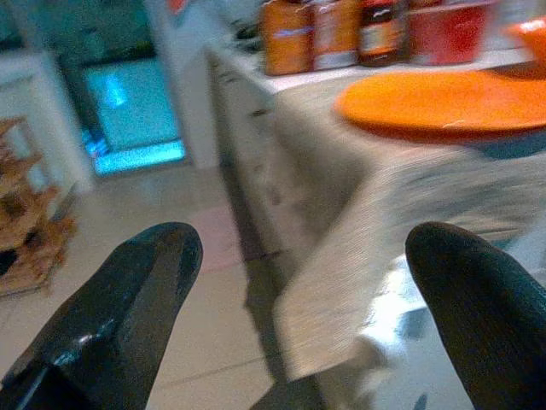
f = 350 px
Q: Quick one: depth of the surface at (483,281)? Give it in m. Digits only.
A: 0.070
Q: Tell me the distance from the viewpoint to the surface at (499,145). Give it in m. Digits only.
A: 0.288
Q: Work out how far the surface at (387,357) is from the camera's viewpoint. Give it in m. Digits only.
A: 0.258
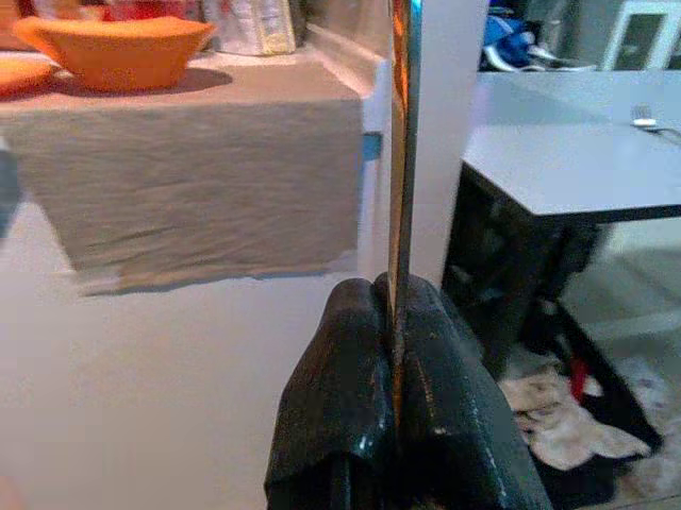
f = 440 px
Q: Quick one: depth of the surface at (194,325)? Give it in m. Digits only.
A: 0.562
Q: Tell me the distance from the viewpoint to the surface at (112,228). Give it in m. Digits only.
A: 0.457
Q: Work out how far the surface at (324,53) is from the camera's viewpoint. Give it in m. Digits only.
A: 0.678
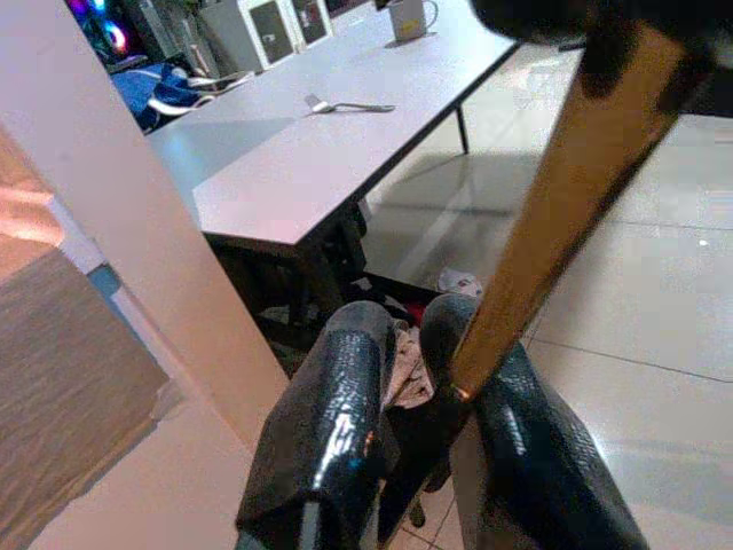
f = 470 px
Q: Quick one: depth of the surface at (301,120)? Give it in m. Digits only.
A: 0.790
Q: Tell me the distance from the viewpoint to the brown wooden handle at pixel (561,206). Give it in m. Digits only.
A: 0.051
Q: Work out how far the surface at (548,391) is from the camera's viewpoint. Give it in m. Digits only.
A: 0.067
